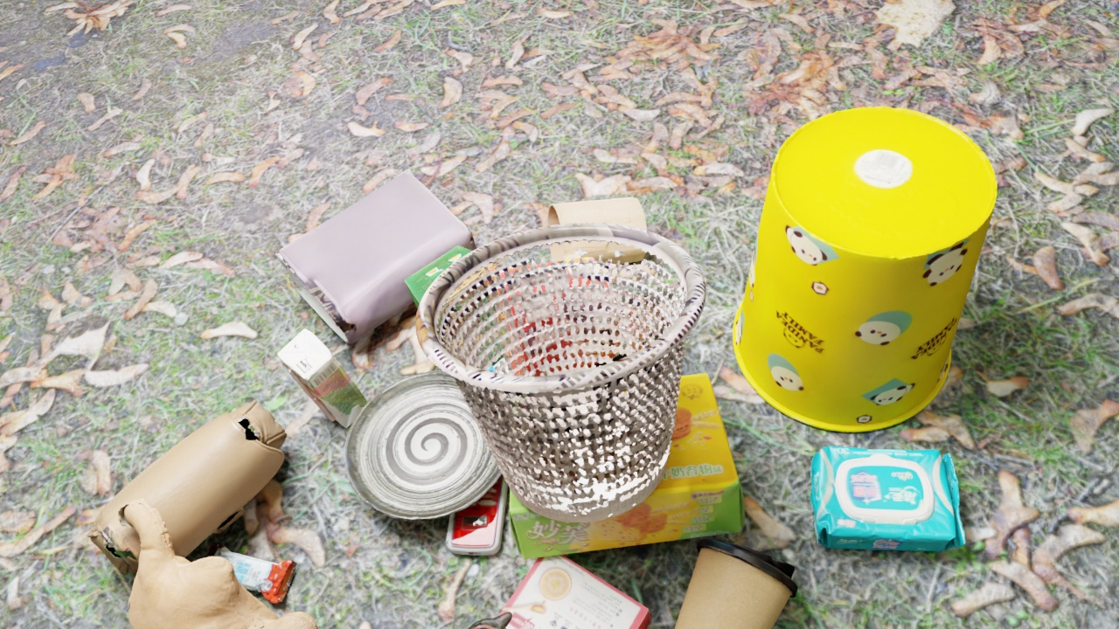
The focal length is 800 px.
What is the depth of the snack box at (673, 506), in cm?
77.8
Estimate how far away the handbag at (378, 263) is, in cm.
98.6
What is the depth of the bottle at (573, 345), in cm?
89.8
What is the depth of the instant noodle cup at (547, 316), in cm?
82.7
